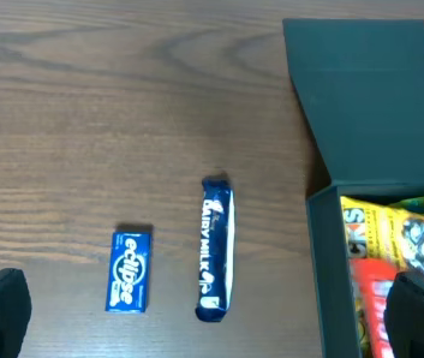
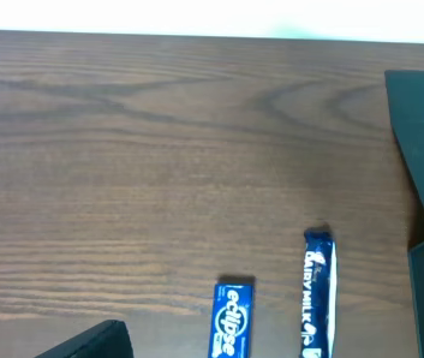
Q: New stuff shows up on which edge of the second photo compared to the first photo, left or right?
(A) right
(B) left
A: B
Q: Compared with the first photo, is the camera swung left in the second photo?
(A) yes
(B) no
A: A
